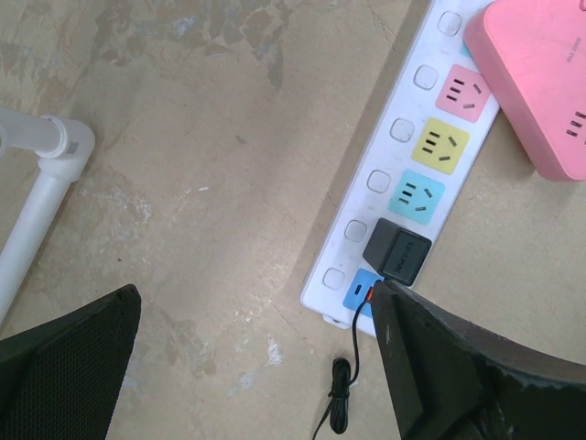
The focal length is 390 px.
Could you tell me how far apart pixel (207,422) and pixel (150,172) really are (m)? 0.238 meters
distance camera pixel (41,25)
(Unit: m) 0.340 meters
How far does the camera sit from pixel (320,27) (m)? 0.325 meters
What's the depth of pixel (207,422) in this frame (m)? 0.366 meters
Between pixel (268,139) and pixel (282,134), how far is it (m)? 0.013 meters
